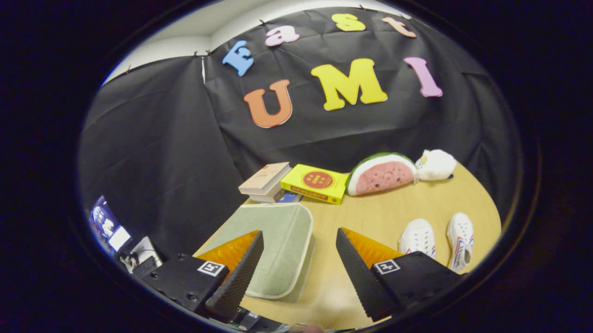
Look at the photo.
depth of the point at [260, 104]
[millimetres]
Approx. 834 millimetres
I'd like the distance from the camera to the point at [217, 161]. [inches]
Approx. 36.6 inches
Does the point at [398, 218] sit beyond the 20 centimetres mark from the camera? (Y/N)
Y
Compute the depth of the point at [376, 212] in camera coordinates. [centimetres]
Approx. 43.3 centimetres
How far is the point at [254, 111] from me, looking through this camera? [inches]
Approx. 34.1 inches
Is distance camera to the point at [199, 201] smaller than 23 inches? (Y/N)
N
